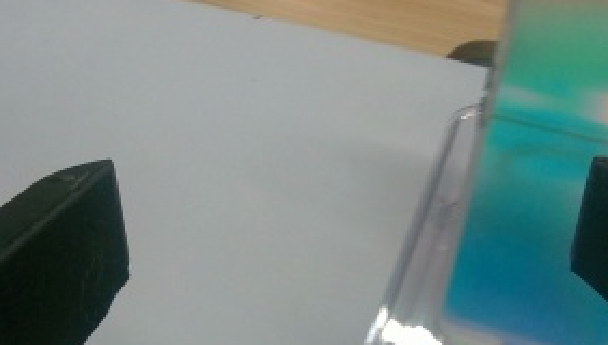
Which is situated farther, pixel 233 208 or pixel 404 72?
pixel 404 72

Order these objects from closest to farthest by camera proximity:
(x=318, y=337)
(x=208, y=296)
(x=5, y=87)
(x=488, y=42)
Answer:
1. (x=318, y=337)
2. (x=208, y=296)
3. (x=488, y=42)
4. (x=5, y=87)

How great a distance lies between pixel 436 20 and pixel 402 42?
0.099 ft

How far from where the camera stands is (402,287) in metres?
0.219

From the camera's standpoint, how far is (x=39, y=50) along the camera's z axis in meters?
0.357

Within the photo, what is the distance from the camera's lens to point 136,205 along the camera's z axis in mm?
271

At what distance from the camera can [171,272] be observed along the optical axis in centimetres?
24.6

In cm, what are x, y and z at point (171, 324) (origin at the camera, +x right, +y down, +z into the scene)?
(-6.5, 7.5, 23.2)

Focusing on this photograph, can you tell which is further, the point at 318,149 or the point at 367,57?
the point at 367,57

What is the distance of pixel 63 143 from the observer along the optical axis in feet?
1.003

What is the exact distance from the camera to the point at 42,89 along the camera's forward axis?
0.335 meters

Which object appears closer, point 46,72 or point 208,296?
point 208,296

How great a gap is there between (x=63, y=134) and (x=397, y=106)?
0.704 feet

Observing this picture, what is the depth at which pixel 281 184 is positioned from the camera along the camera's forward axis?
26.0 centimetres

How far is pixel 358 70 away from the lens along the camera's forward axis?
0.951 ft

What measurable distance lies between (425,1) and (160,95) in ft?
0.650

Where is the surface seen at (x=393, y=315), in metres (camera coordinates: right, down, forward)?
(0.041, 0.066, 0.213)

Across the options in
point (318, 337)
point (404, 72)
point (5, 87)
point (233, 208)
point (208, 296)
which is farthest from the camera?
point (5, 87)

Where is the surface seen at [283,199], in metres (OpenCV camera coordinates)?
(-0.011, 0.015, 0.255)

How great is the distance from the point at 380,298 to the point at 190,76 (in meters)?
0.192

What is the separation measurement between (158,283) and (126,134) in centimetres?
10.5

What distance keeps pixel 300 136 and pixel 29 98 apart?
0.202m

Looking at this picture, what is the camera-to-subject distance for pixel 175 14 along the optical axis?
349 mm
